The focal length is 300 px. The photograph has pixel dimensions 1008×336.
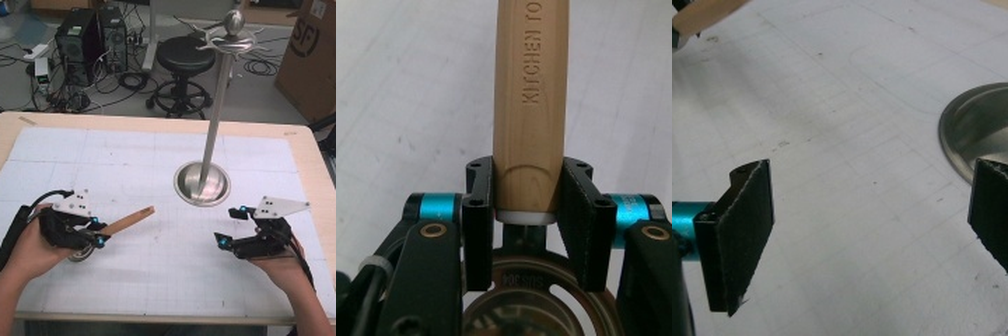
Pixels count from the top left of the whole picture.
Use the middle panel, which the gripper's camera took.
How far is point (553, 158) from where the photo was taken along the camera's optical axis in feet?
0.266

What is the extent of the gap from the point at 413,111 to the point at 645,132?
5.74 inches

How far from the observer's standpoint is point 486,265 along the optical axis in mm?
76

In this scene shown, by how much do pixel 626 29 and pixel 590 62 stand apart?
4.6 centimetres

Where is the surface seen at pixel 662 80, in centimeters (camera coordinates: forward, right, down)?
(20.9, 10.9, -6.0)

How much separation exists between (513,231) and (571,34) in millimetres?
187

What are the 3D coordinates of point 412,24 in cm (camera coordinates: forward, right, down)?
(22.0, -6.7, -10.5)

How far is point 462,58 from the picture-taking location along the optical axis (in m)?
0.209

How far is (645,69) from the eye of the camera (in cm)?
21.3

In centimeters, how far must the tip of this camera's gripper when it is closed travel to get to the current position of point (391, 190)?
8.7

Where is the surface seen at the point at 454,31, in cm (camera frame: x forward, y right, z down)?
(21.9, -3.6, -9.9)

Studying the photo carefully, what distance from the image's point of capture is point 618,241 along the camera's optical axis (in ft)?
0.243

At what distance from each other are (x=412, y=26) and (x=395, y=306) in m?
0.218

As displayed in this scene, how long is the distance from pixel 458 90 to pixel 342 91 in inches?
2.94

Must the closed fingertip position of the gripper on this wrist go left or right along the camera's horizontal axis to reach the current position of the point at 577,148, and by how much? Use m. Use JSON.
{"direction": "right", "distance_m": 0.037}

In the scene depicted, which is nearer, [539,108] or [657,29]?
[539,108]

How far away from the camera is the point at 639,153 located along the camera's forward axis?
0.185 meters

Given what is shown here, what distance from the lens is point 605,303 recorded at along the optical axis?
86mm

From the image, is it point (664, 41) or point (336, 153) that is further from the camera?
point (664, 41)

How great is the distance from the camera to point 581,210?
2.85 inches

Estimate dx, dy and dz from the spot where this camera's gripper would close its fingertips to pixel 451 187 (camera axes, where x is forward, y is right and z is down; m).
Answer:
(0.056, -0.036, 0.003)

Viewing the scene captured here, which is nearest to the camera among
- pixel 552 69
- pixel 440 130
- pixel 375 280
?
pixel 375 280

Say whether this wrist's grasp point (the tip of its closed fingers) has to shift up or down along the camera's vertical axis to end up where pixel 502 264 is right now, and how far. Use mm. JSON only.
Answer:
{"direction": "down", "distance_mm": 19}

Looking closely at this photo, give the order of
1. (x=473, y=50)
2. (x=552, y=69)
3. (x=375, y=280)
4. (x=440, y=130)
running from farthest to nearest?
1. (x=473, y=50)
2. (x=440, y=130)
3. (x=552, y=69)
4. (x=375, y=280)

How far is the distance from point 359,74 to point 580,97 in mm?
147

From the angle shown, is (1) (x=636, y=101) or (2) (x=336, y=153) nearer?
(2) (x=336, y=153)

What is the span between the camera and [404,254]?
62 mm
